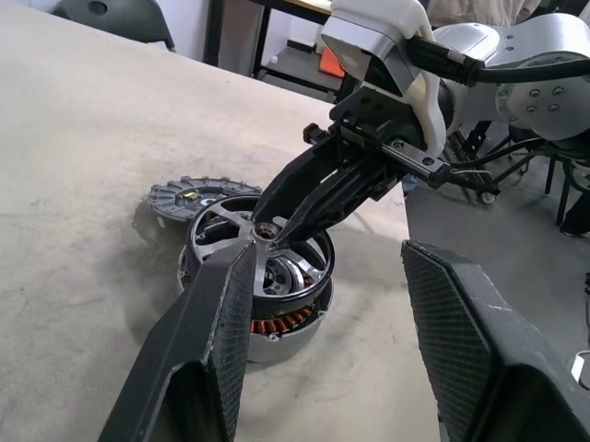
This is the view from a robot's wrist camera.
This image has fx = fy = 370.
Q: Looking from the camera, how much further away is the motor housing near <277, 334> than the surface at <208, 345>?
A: It's 4.5 inches farther away.
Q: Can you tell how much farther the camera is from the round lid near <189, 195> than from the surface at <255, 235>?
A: Around 2.7 inches, I think.
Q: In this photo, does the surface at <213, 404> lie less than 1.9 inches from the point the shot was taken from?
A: No
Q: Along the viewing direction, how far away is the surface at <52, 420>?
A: It's 5.6 inches away.
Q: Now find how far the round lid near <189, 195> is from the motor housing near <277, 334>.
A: Somewhere around 5.1 inches.
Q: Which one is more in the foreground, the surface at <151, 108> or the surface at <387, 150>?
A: The surface at <387, 150>, I think.
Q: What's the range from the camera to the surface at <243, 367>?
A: Depth: 3.4 inches.
